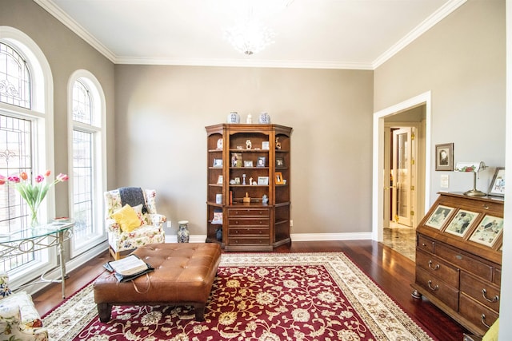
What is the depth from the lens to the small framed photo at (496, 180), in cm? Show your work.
Edge pixels: (499, 167), (495, 195)
Physical span across the line of sight ≈ 26.4 cm
Span in pixels = √((499 − 495)² + (195 − 167)²) = 28 px
Focal length ≈ 220 px
Depth = focal length × physical span / span in pixels = 220 × 26.4 / 28 = 207.4 cm
